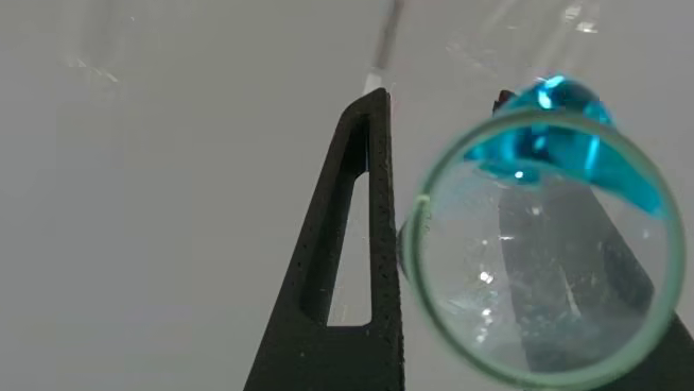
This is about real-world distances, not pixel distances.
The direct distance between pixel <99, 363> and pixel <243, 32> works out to 9.1 inches.
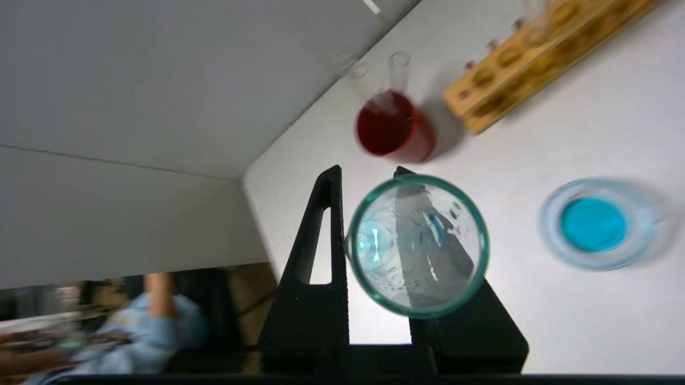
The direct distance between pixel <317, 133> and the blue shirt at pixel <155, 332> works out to 30.0 inches.
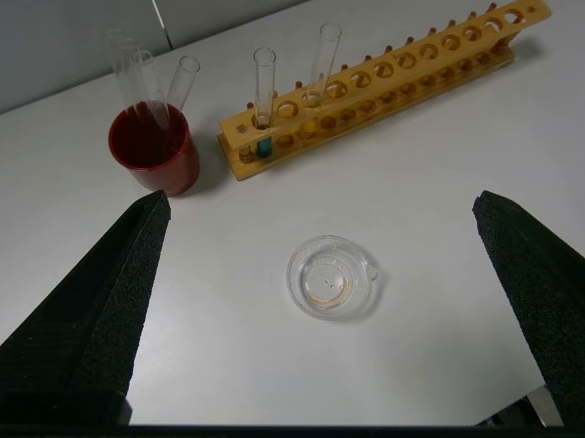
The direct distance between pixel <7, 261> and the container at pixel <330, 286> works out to 14.7 inches.
